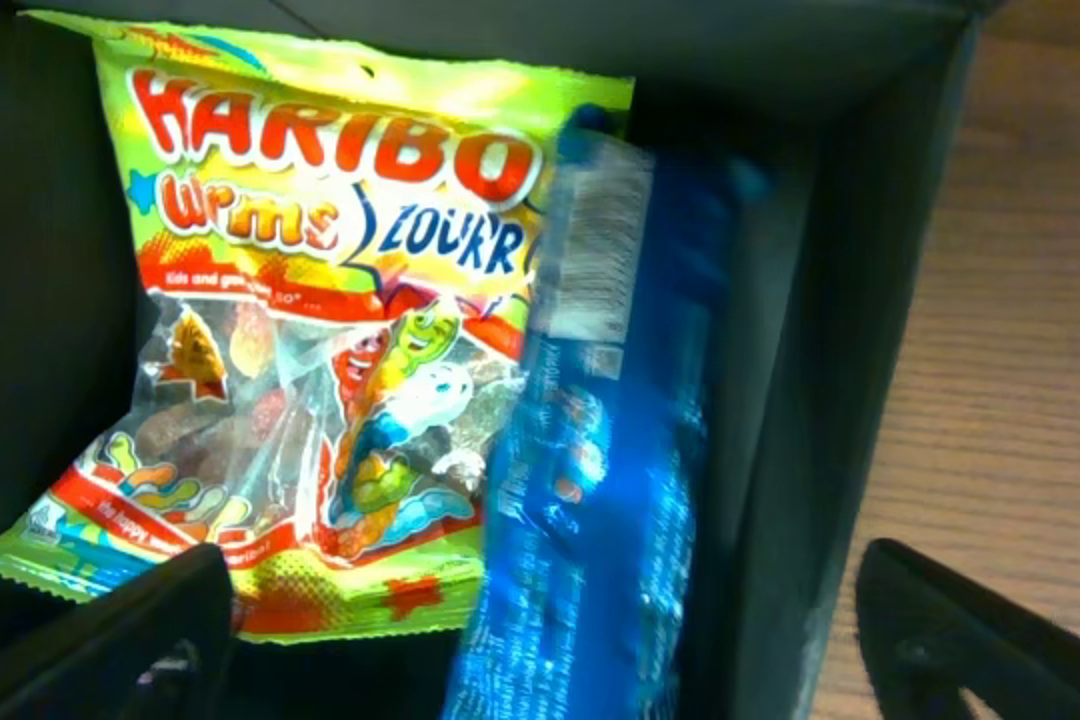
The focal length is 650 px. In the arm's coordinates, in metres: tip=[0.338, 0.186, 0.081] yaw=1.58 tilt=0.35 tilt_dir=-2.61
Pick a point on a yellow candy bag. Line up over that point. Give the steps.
Yellow candy bag: pixel (333, 163)
Going straight down, the gripper lands at: (570, 496)
Error right in the image ≈ -0.059 m
Error up in the image ≈ 0.073 m
Image right, in the arm's axes = (cos(yaw), sin(yaw)) = (cos(1.58), sin(1.58)) = (-0.009, 1.000)
Image up, in the arm's axes = (-sin(yaw), cos(yaw)) = (-1.000, -0.009)
Move = error right · image right + error up · image up = -0.059 · (-0.009, 1.000) + 0.073 · (-1.000, -0.009) = (-0.072, -0.060) m
New position = tip + move = (0.338, 0.186) + (-0.072, -0.060) = (0.266, 0.126) m
Distance to move = √((-0.072)² + (-0.060)²) = 0.094 m
Already lined up (within 0.02 m)? 0.094 ≥ 0.02, so no
